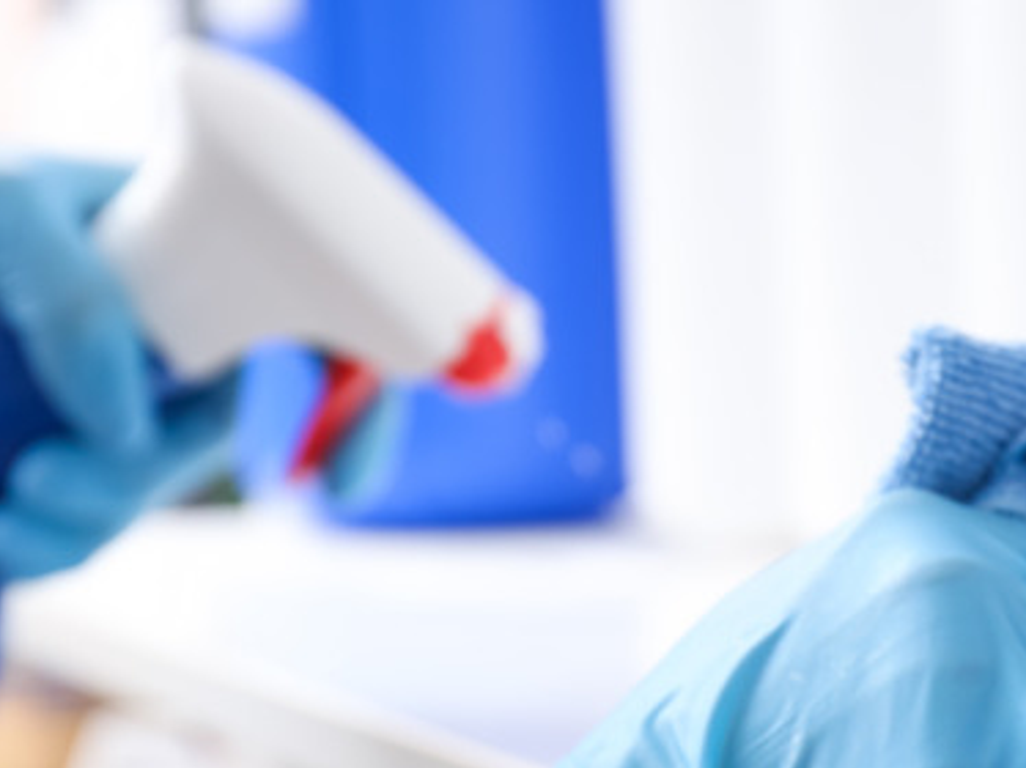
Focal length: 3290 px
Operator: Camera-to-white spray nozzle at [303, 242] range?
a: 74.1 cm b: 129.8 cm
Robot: a
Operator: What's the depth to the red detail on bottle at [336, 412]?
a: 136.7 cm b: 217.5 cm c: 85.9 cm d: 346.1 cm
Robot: c
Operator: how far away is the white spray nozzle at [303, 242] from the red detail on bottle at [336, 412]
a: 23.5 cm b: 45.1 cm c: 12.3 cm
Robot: c
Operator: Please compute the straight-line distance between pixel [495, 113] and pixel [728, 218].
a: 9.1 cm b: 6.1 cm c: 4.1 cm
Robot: a
